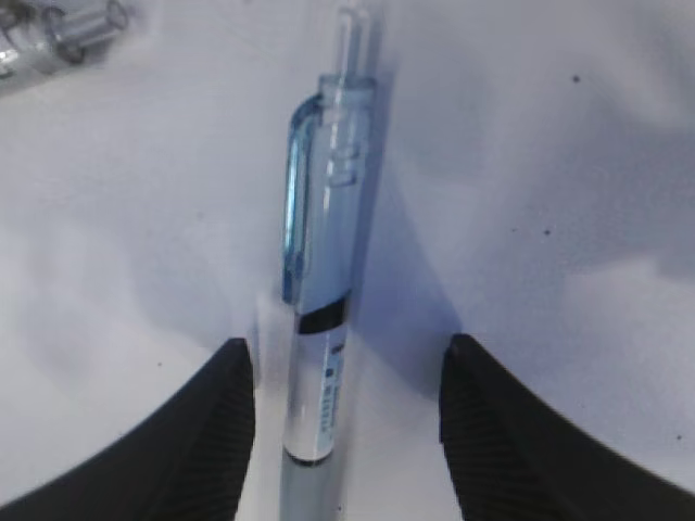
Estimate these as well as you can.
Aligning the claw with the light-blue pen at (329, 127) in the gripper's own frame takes 3 mm to the left and 51 mm up.
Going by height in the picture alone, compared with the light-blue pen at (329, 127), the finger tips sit lower.
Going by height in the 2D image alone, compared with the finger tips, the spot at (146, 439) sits lower.
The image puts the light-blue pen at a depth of 101 mm.
